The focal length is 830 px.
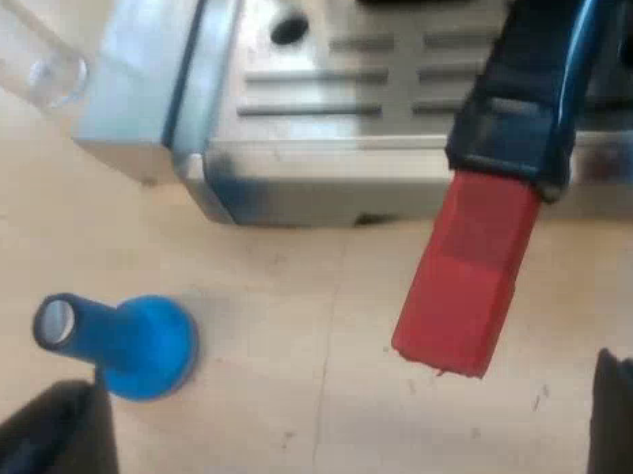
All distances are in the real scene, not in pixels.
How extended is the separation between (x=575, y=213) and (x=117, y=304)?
0.762 feet

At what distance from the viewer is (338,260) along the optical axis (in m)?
0.38

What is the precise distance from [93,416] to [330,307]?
0.895ft

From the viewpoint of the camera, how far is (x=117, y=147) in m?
0.40

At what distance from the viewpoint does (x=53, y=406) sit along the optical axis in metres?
0.10

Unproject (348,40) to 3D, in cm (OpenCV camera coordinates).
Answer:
(1.4, -8.3, 35.2)

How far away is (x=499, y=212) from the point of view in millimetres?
195

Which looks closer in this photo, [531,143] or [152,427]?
[531,143]

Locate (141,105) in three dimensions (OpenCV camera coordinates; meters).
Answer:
(-0.082, -0.062, 0.396)

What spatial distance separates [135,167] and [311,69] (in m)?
0.11

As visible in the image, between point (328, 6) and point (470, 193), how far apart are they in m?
0.19

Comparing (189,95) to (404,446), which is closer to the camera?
(404,446)

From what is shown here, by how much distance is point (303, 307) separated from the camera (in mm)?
379

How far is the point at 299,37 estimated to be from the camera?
0.36 meters

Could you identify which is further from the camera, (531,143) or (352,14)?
(352,14)

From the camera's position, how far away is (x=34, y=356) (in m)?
0.43

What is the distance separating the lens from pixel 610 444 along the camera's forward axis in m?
0.10
